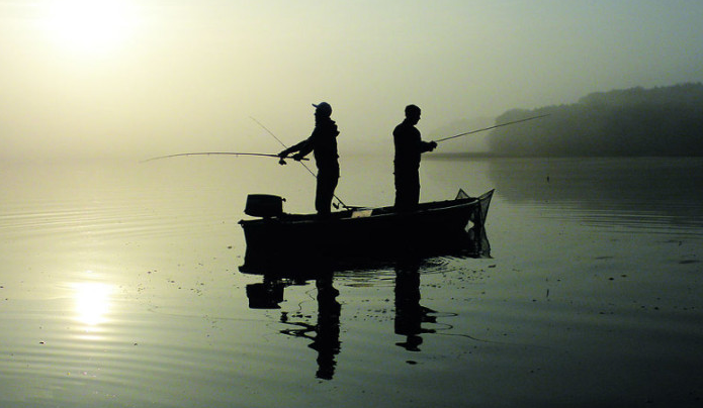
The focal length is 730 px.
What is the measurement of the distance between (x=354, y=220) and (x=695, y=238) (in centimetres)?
974

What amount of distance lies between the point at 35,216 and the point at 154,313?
81.2 ft

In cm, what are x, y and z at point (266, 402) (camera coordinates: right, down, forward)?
(-89, 207, 766)

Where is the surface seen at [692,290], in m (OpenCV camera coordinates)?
(5.90, 1.49, 12.73)

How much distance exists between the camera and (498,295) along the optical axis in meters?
12.6

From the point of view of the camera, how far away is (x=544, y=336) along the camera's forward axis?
9902 millimetres

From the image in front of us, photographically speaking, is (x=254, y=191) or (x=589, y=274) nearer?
(x=589, y=274)

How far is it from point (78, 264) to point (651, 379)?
1510 centimetres

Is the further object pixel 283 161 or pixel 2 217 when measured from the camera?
pixel 2 217

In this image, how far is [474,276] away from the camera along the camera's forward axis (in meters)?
14.6

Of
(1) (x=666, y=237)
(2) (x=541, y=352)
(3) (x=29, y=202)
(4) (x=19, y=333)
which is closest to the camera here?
(2) (x=541, y=352)

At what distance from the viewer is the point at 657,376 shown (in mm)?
8049

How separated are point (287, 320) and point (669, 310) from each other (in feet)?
19.2

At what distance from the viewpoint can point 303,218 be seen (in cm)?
1815

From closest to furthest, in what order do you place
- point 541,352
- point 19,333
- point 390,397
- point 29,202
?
point 390,397 → point 541,352 → point 19,333 → point 29,202

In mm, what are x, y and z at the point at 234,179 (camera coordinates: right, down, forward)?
(-12533, -2647, 77943)

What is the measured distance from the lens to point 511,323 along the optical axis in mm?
10649

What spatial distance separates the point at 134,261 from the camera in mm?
19134

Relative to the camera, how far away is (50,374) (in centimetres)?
925

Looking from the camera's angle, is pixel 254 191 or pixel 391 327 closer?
pixel 391 327

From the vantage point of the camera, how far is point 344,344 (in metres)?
9.76

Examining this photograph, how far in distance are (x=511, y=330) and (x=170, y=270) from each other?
9563 mm

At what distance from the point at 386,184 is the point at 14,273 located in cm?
3896
